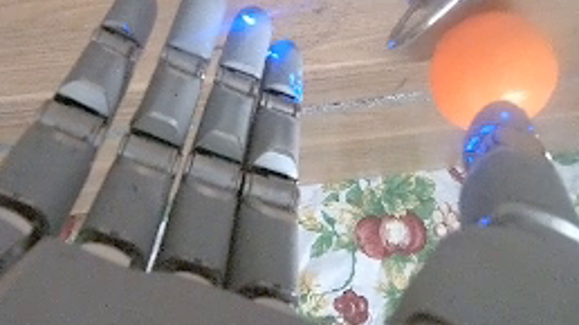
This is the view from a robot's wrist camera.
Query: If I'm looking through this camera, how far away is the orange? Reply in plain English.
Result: Close to 0.312 m.
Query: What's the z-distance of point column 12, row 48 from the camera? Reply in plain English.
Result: Close to 0.288 m.
